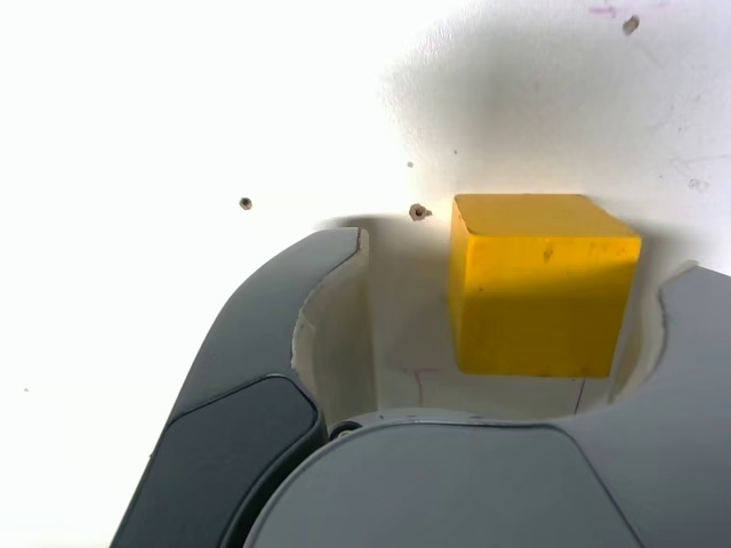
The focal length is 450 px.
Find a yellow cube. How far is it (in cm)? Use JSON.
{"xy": [543, 285], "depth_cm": 11.2}
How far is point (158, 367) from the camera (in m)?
0.183
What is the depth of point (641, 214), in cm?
14.0
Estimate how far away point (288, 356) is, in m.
0.079
